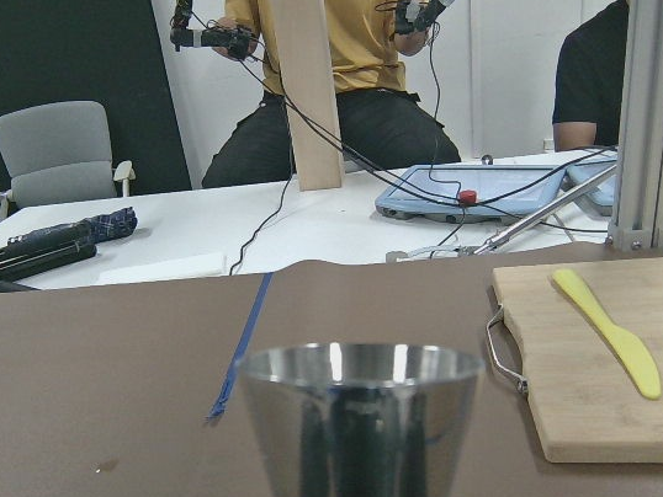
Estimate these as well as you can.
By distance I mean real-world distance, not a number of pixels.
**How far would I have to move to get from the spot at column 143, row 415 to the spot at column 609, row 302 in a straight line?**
~39.1 centimeters.

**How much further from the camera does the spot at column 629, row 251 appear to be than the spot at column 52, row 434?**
~14.2 centimeters.

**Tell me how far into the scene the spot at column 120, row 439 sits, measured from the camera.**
~42.4 centimeters.

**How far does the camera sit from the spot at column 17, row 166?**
~226.6 centimeters.

